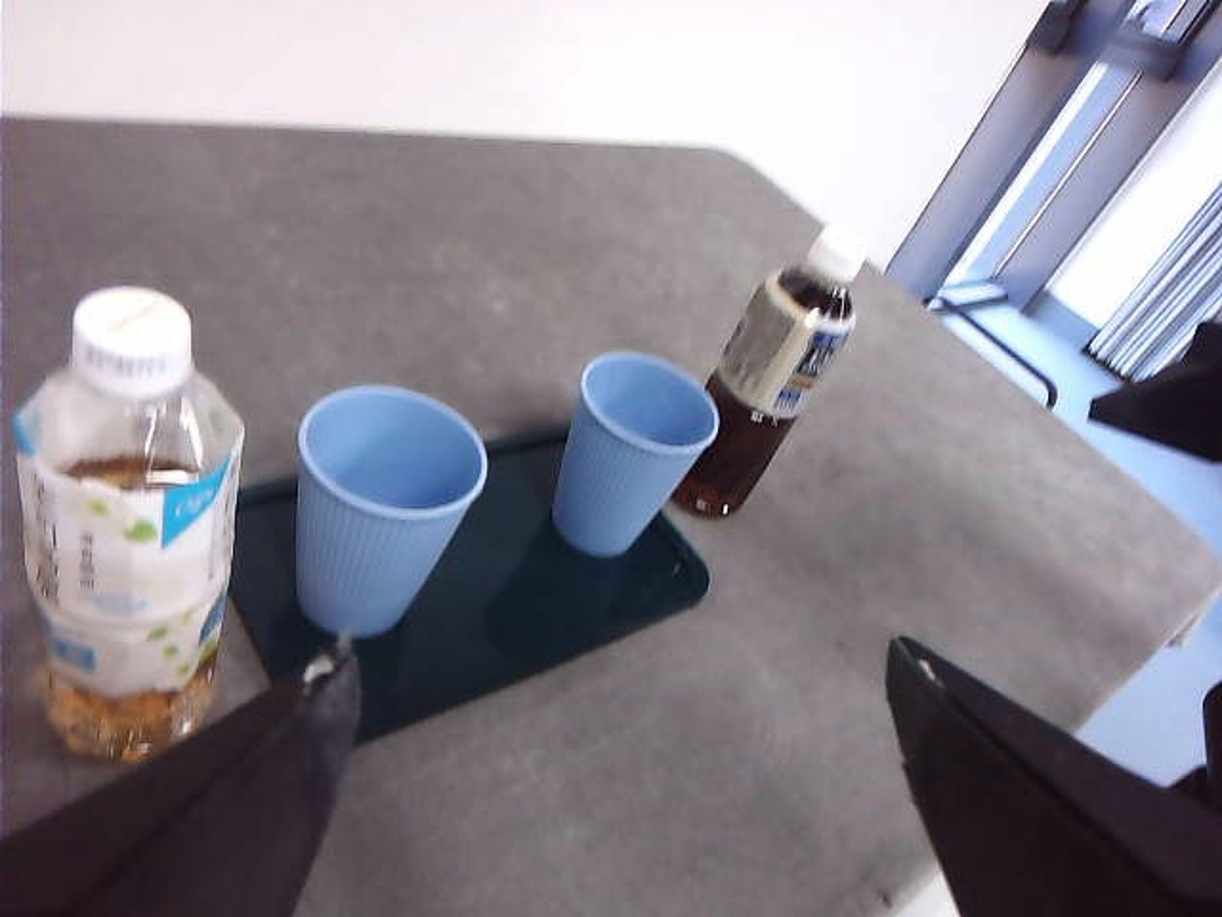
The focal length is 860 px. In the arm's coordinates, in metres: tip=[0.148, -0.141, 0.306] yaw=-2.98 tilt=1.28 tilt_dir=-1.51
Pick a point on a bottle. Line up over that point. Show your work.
Bottle: pixel (128, 440)
Going straight down, the gripper lands: below the image
Offset right in the image ≈ -0.124 m
Offset up in the image ≈ 0.135 m
Image right, in the arm's axes = (cos(yaw), sin(yaw)) = (cos(-2.98), sin(-2.98)) = (-0.987, -0.161)
Image up, in the arm's axes = (-sin(yaw), cos(yaw)) = (0.161, -0.987)
Move = offset right × image right + offset up × image up = -0.124 × (-0.987, -0.161) + 0.135 × (0.161, -0.987) = (0.144, -0.113) m
Goal = tip + move = (0.148, -0.141) + (0.144, -0.113) = (0.292, -0.254) m
Distance to move = √(0.144² + (-0.113)²) = 0.183 m
Lined up already (within 0.02 m)? 0.183 ≥ 0.02, so no
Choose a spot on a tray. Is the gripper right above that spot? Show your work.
Tray: pixel (516, 602)
Going straight down, the gripper lands: below the image
Offset right in the image ≈ 0.028 m
Offset up in the image ≈ 0.258 m
Image right, in the arm's axes = (cos(yaw), sin(yaw)) = (cos(-2.98), sin(-2.98)) = (-0.987, -0.161)
Image up, in the arm's axes = (-sin(yaw), cos(yaw)) = (0.161, -0.987)
Move = offset right × image right + offset up × image up = 0.028 × (-0.987, -0.161) + 0.258 × (0.161, -0.987) = (0.014, -0.259) m
Goal = tip + move = (0.148, -0.141) + (0.014, -0.259) = (0.162, -0.400) m
Distance to move = √(0.014² + (-0.259)²) = 0.259 m
Lined up (within 0.02 m)? 0.259 ≥ 0.02, so no
